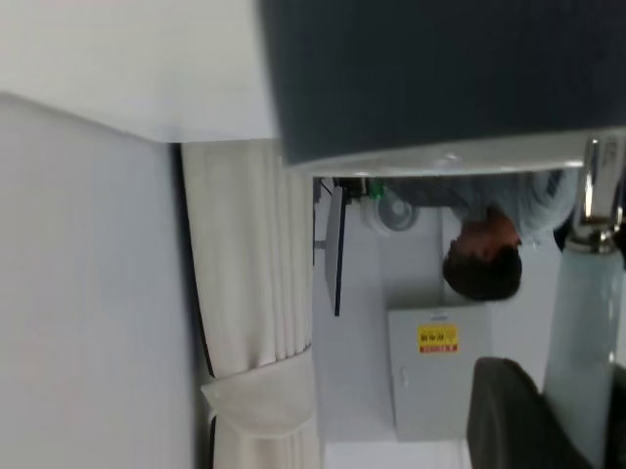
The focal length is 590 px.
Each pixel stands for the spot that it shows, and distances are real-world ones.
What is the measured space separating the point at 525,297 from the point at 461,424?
2.094ft

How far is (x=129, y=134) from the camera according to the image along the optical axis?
2.123 ft

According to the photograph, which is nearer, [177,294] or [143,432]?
[143,432]

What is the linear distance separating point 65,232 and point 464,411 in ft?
8.120

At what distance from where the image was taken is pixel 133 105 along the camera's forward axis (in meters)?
0.495

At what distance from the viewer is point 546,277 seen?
2589 mm

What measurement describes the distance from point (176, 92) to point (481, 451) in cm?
39.5

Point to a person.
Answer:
(483,263)

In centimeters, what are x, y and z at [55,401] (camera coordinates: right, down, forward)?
(-20.2, 12.9, 48.0)

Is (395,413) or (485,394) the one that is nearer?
(485,394)

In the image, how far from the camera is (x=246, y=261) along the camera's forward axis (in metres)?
0.781

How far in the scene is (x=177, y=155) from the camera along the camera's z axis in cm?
79.2

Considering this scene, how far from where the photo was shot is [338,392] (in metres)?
2.745

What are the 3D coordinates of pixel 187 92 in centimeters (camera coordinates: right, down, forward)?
(-9.2, -11.3, 45.6)

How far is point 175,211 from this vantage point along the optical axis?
779 mm

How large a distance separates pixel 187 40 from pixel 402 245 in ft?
7.827

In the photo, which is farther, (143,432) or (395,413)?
(395,413)

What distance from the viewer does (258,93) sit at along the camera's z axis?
471 mm
